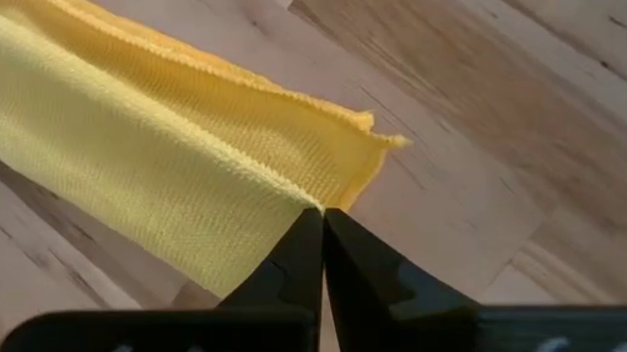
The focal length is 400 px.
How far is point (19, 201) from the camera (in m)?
0.173
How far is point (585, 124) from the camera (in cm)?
13.5
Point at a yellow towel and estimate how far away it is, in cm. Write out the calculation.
Position in the image: (274, 161)
Endpoints: (75, 203), (149, 29)
Size in the image = sqrt((149 - 75)**2 + (203 - 29)**2) = 189 px
True size ~ 7.4 cm
Depth = focal length * true size / size in the image = 400 * 7.4 / 189 = 15.7 cm
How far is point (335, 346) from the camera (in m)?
0.152
